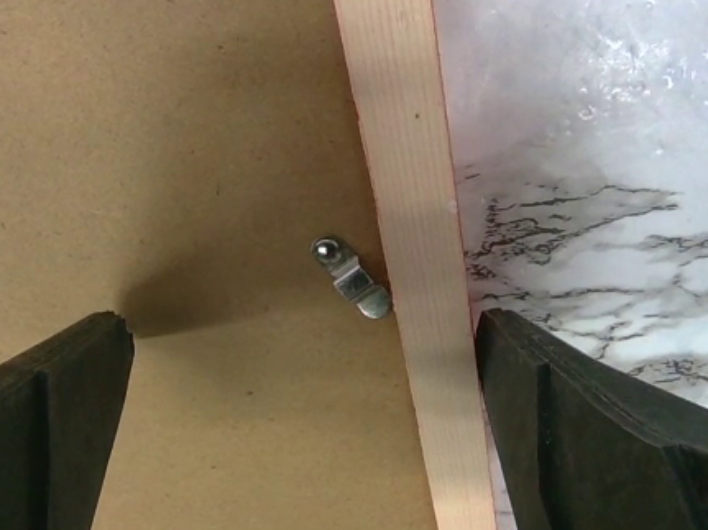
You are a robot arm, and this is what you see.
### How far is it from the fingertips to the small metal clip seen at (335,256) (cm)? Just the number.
1.9

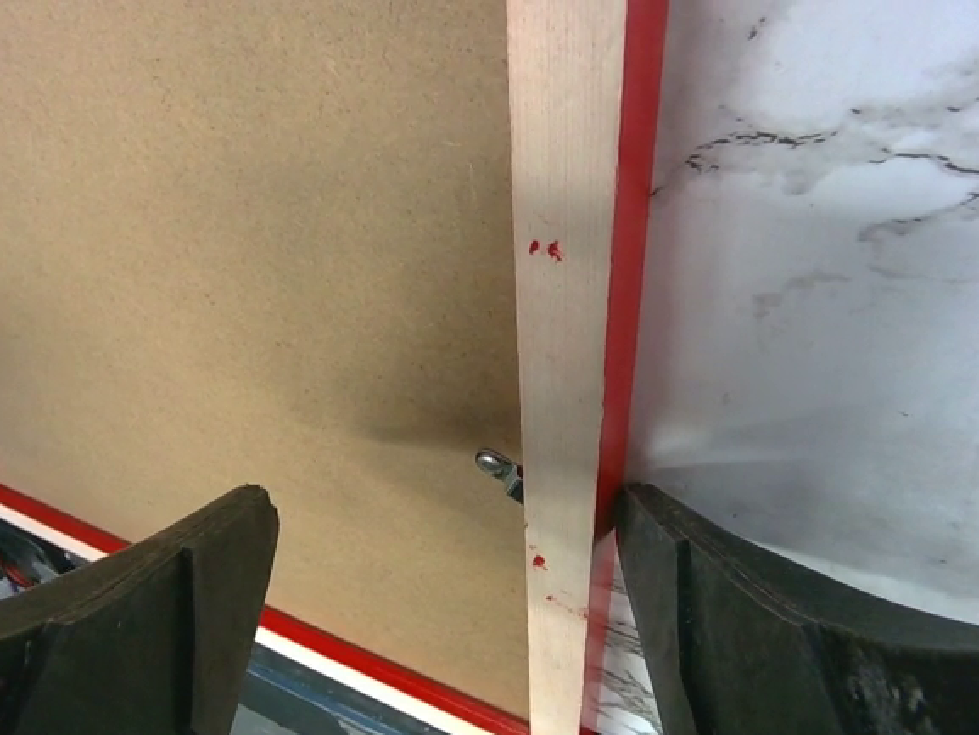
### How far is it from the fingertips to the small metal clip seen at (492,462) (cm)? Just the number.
1.5

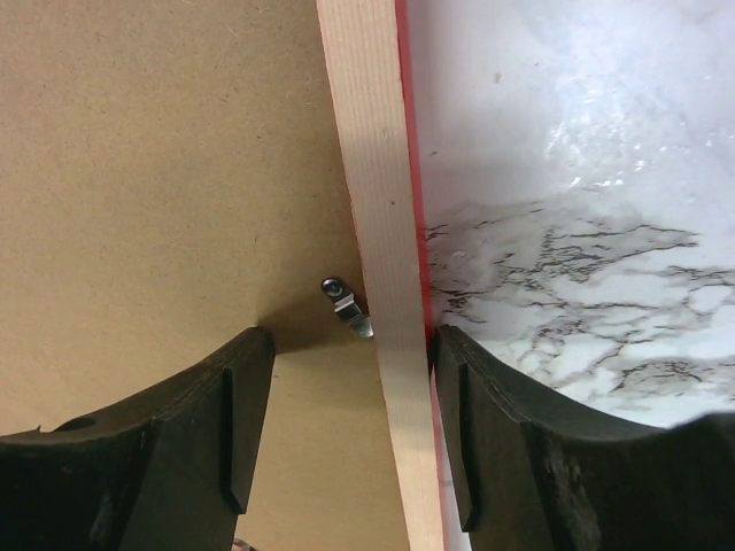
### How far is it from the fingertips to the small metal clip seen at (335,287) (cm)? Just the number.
1.8

